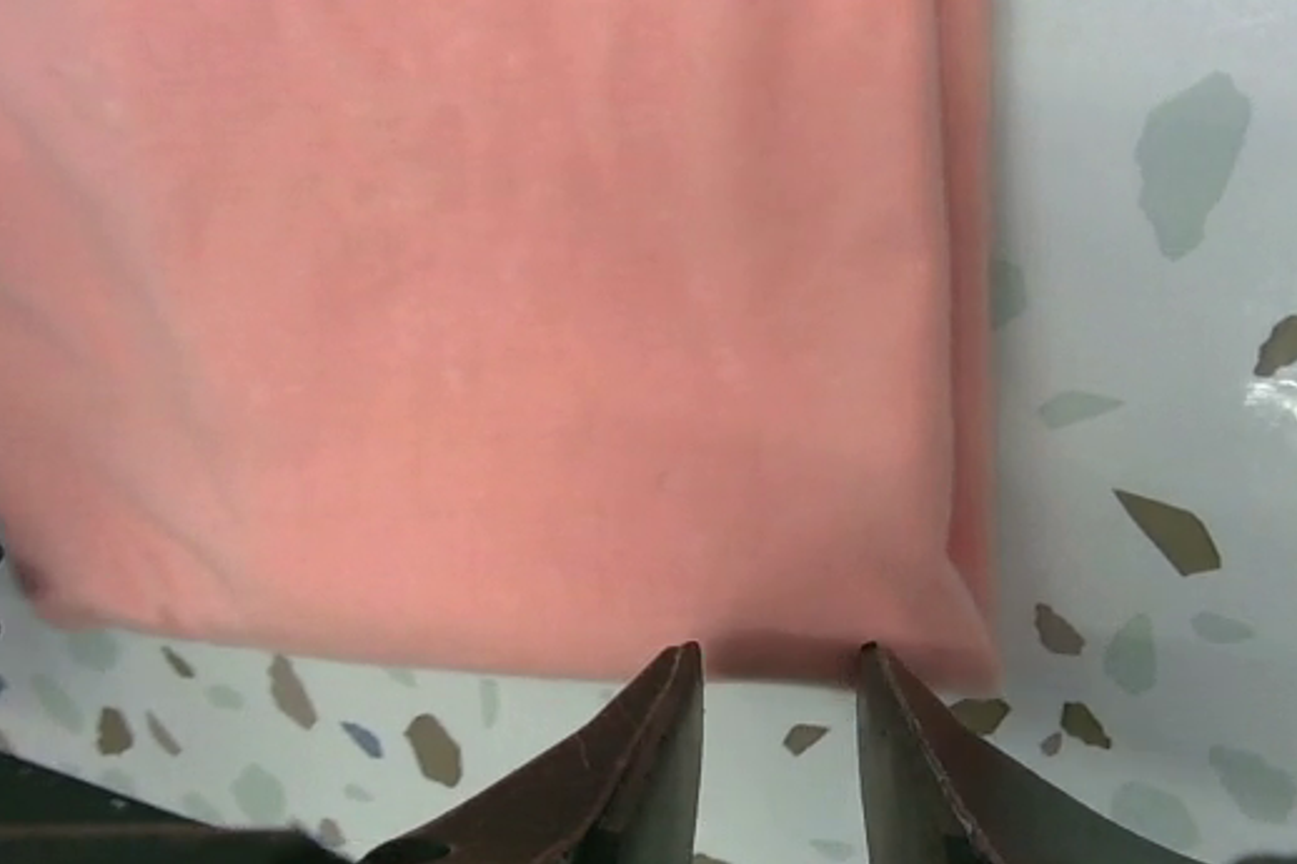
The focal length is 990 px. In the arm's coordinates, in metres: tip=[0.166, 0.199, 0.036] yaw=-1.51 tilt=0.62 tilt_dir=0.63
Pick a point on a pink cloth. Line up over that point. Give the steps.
Pink cloth: pixel (456, 301)
Going straight down, the gripper lands at: (802, 642)
Error right in the picture ≈ -0.059 m
Error up in the picture ≈ 0.052 m
Picture right, in the arm's axes = (cos(yaw), sin(yaw)) = (cos(-1.51), sin(-1.51)) = (0.061, -0.998)
Picture up, in the arm's axes = (-sin(yaw), cos(yaw)) = (0.998, 0.061)
Move = error right × picture right + error up × picture up = -0.059 × (0.061, -0.998) + 0.052 × (0.998, 0.061) = (0.048, 0.062) m
Target = tip + move = (0.166, 0.199) + (0.048, 0.062) = (0.214, 0.261) m
Distance to move = √(0.048² + 0.062²) = 0.078 m
Lined up before the move (within 0.02 m)? 0.078 ≥ 0.02, so no
